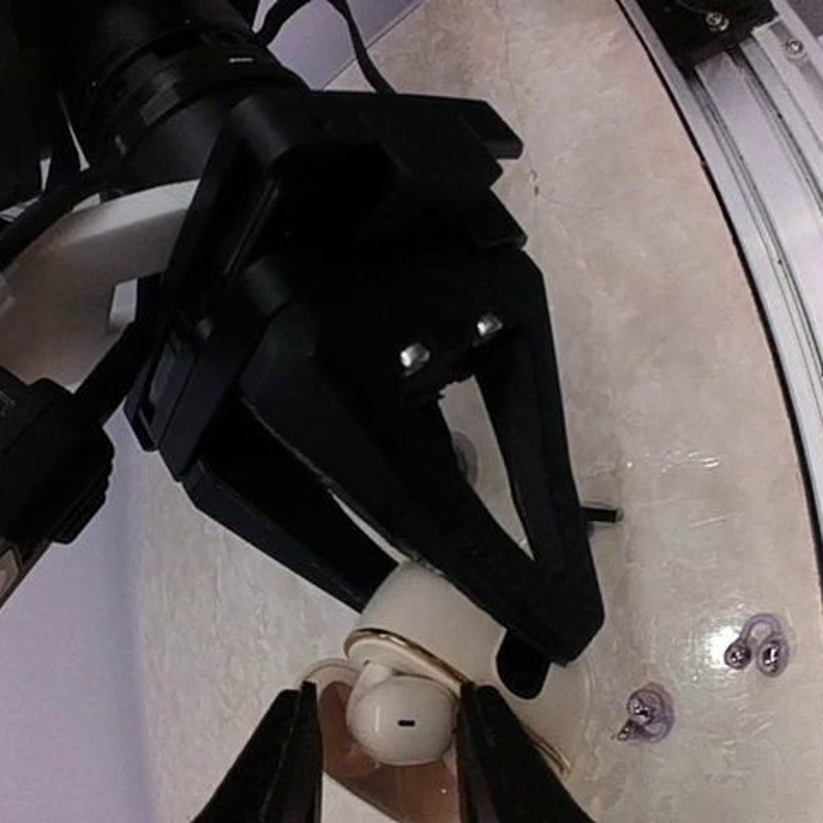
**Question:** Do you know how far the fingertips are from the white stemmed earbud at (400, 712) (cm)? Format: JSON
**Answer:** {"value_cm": 0.5}

